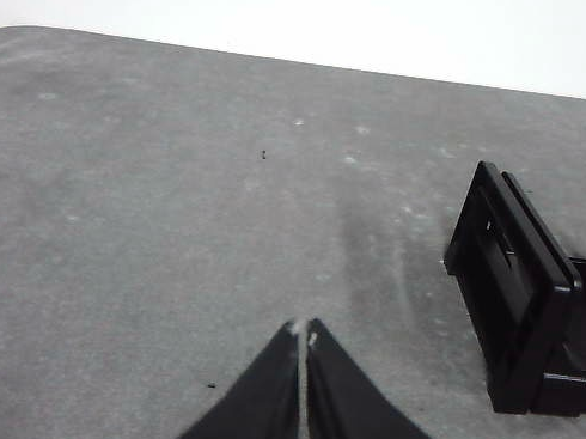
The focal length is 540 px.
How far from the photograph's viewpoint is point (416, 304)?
32.7cm

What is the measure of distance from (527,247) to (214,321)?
0.163m

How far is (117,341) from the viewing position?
0.277 metres

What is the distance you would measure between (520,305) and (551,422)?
5.9 centimetres

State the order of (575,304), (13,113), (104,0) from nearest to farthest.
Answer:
(575,304), (13,113), (104,0)

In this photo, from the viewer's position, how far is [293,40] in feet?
2.236

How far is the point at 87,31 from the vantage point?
0.699m

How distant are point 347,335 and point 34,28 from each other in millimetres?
613

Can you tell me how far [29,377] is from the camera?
0.830 ft

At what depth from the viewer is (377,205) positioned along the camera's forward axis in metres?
0.420

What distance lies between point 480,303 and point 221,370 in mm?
151

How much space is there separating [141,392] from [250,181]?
209mm

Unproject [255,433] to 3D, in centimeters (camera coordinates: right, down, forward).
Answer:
(-0.5, 3.1, 7.9)

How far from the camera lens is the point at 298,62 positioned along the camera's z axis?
0.699m

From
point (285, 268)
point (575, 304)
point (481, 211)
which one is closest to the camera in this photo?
point (575, 304)

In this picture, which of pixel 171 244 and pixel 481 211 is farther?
pixel 171 244

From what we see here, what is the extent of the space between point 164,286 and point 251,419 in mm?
242

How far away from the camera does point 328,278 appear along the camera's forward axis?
338mm

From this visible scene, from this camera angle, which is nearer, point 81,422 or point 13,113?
point 81,422

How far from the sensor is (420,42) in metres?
0.675

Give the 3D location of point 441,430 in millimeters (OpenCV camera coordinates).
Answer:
(69, 98, 254)

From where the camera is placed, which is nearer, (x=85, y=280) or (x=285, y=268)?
(x=85, y=280)

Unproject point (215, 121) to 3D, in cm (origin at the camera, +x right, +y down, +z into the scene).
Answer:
(-7.3, -9.3, 51.4)
